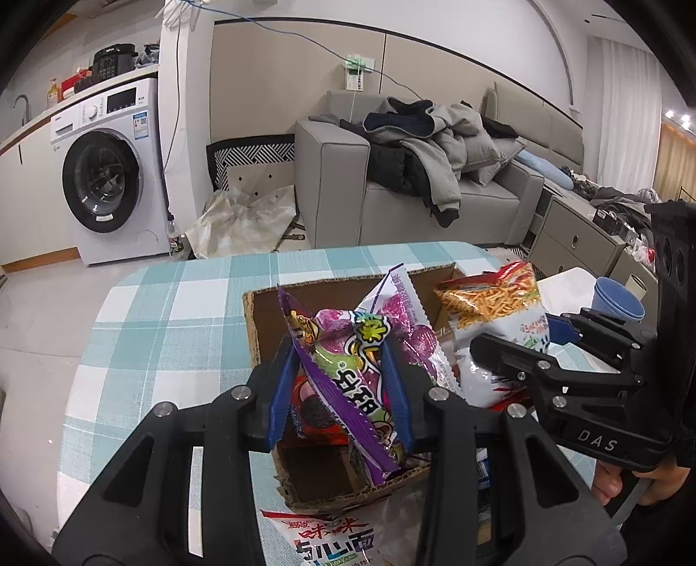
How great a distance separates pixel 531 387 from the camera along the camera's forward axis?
102 mm

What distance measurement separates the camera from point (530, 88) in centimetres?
149.4

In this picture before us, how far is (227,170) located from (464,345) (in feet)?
5.46

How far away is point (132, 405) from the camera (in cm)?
18.7

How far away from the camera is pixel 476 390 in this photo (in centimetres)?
13.7

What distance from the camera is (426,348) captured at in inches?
5.67

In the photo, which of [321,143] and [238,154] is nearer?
[321,143]

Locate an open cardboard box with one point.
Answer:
(257,318)

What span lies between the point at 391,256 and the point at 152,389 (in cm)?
39.3

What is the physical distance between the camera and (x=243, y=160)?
1.46 m

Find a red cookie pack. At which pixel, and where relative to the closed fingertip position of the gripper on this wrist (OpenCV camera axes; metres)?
(313, 409), offset (-0.019, 0.065, 0.046)

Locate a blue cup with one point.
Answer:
(618, 301)

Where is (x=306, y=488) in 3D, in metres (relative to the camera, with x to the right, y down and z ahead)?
(-0.026, 0.167, 0.157)

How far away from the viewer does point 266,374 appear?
0.09 meters

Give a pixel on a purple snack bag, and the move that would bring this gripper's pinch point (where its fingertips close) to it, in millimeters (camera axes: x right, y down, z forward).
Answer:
(348, 370), offset (4, 6, -23)

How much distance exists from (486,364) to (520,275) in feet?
0.21

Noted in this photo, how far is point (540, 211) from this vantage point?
1339mm

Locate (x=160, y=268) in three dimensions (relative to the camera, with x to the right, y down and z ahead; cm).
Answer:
(-29.1, -0.7, 36.4)

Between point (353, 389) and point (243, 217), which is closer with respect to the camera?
point (353, 389)

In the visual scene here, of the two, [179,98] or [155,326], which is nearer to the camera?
[155,326]

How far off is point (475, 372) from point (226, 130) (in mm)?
1693
